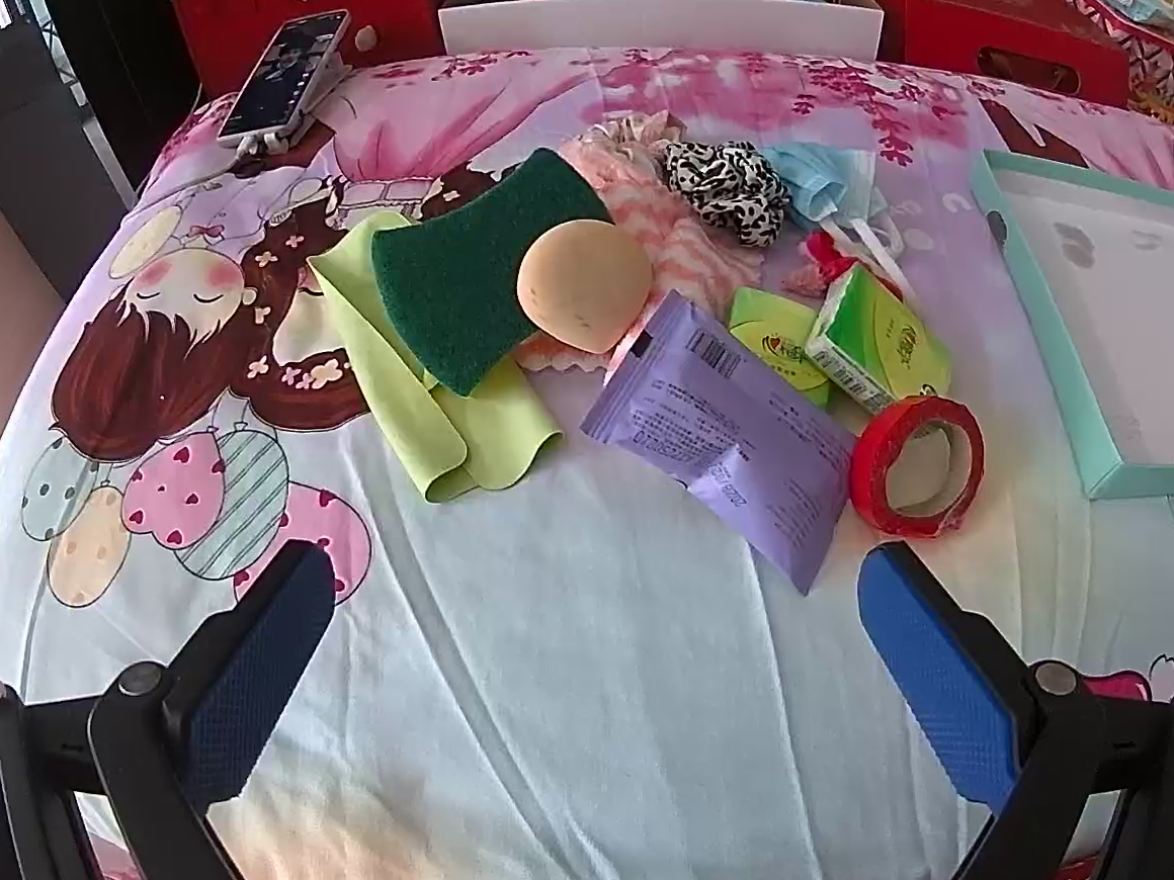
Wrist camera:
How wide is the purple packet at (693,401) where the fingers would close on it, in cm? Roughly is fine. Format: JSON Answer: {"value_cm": 5}
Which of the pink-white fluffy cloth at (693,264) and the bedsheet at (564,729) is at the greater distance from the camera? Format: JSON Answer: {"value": "pink-white fluffy cloth"}
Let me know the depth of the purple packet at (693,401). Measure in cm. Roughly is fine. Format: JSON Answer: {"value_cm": 20}
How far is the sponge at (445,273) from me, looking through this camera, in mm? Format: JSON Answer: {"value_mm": 241}
